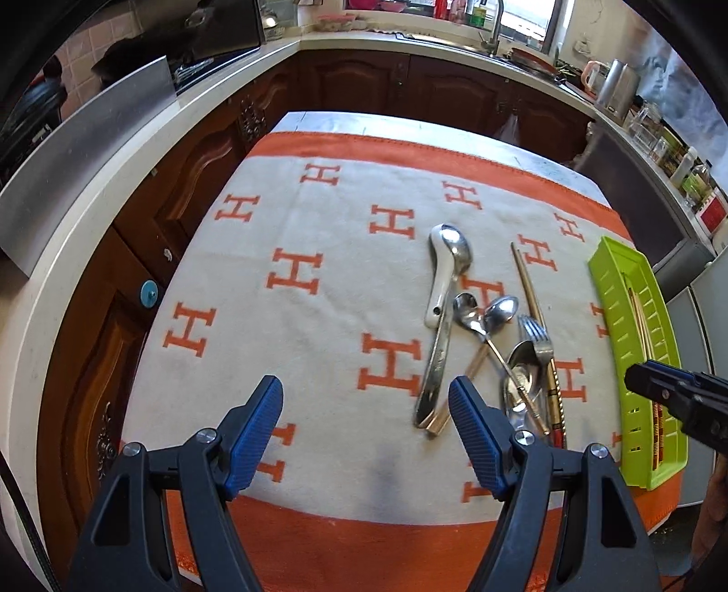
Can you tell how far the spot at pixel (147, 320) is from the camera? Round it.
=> 0.30 m
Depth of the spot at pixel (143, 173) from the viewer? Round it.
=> 0.22 m
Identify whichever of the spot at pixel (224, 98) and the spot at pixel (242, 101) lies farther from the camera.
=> the spot at pixel (242, 101)
